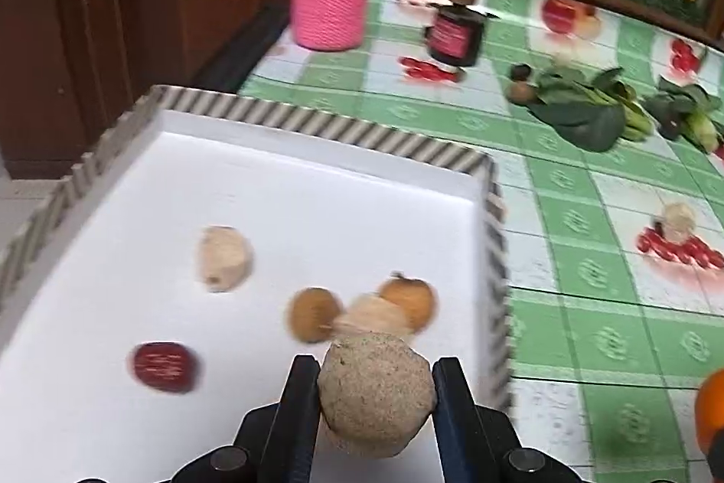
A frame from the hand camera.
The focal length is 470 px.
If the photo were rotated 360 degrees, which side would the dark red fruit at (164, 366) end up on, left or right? left
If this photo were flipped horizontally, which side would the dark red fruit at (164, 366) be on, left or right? right
